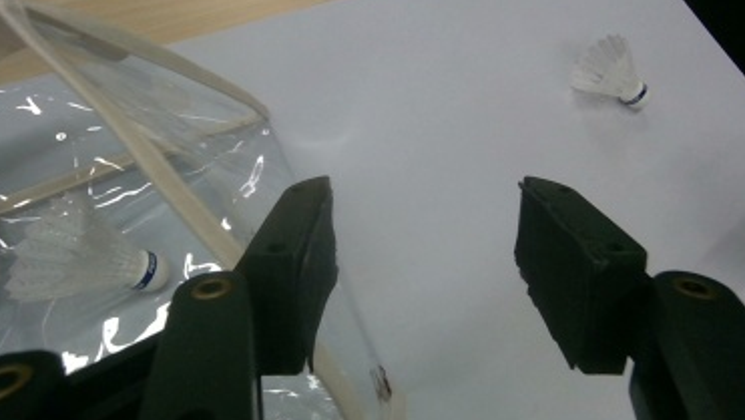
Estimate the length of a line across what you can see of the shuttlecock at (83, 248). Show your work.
Physical size ≈ 7.1 cm
Opposite edges: (79, 195), (87, 295)
Size in the image = √((87 − 79)² + (295 − 195)²) = 100 px
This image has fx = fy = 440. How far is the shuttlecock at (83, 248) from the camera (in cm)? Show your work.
Distance from the camera = focal length × physical size ÷ size in the image = 440 × 7.1 ÷ 100 = 31.2 cm
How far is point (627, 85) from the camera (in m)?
0.44
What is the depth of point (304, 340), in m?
0.07
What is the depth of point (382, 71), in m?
0.41
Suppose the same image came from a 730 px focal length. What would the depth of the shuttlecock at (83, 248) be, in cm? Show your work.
Distance from the camera = focal length × physical size ÷ size in the image = 730 × 7.1 ÷ 100 = 51.8 cm
